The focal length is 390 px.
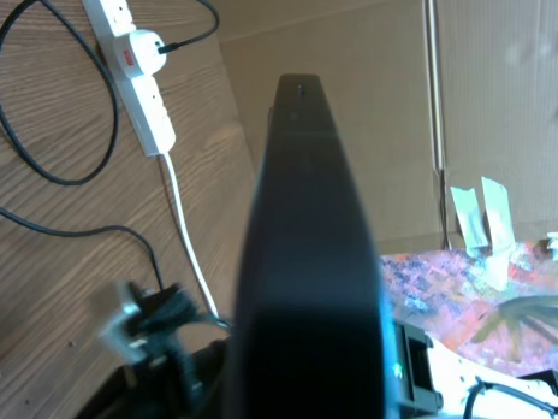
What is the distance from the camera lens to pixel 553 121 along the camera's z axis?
829 millimetres

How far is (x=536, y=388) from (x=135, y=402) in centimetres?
38.8

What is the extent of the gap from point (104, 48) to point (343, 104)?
0.553 metres

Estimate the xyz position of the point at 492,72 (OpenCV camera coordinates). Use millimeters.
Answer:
(435, -279, 804)

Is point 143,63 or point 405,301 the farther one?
point 405,301

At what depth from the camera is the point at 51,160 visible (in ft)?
1.185

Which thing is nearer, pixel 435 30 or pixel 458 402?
pixel 458 402

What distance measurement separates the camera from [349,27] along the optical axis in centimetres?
80.7

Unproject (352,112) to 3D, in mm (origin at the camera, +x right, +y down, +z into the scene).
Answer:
(166, -218, 885)

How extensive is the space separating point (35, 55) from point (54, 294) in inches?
8.77

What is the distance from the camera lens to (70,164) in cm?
38.4

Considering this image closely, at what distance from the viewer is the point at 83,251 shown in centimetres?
38.7

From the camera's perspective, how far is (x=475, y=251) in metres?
1.005

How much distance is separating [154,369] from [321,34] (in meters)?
0.759

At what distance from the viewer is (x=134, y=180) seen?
0.487 m

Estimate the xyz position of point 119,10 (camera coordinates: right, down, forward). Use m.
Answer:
(-0.191, -0.238, 0.460)

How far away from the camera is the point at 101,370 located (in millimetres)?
389

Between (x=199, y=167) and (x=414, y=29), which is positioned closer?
(x=199, y=167)

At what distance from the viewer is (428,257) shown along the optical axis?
40.71 inches

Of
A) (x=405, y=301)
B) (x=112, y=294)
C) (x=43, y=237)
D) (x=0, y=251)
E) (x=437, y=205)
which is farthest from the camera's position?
(x=405, y=301)

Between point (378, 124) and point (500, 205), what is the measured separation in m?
0.354

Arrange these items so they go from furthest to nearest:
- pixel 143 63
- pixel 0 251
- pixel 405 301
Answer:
pixel 405 301 > pixel 143 63 > pixel 0 251

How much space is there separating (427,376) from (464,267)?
81.0 cm
